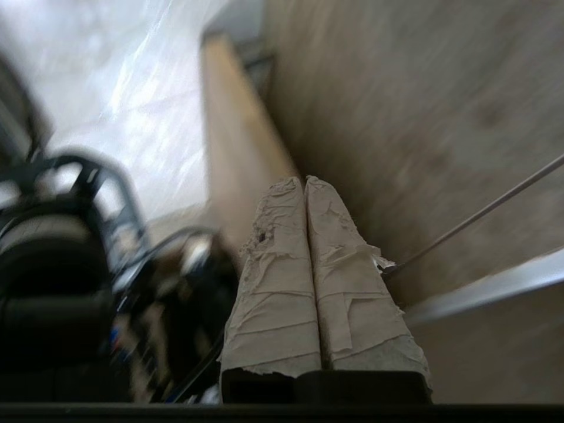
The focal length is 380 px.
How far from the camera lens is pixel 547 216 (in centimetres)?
31.8

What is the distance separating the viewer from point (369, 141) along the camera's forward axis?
1.752 ft

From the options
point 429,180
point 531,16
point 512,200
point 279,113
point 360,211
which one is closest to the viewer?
point 531,16

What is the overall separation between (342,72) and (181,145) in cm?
53.9

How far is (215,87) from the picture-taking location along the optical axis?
0.76 meters

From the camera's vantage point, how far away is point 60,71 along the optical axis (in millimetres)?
671

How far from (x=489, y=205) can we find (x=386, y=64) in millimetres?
195

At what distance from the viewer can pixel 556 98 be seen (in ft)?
0.91

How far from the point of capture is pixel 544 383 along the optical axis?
122.0cm

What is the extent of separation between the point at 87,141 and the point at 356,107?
60.7cm

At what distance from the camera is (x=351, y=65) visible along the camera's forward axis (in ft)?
1.67

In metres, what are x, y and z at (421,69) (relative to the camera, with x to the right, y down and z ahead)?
(0.144, -0.147, 0.394)

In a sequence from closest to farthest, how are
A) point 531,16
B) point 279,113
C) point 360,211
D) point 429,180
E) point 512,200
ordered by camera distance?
point 531,16 < point 512,200 < point 429,180 < point 360,211 < point 279,113

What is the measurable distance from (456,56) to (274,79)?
0.49 m

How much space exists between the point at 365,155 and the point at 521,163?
0.25 meters

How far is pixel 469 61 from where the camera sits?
33.6cm

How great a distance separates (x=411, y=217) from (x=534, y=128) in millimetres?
214

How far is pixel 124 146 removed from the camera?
2.864 feet

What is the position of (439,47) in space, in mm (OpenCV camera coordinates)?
(149, -156, 361)

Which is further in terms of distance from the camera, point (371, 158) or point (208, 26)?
point (208, 26)

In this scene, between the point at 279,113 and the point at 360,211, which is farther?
the point at 279,113

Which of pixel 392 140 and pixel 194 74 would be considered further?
pixel 194 74

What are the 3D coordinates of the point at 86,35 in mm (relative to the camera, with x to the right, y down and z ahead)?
(-343, -308, 644)
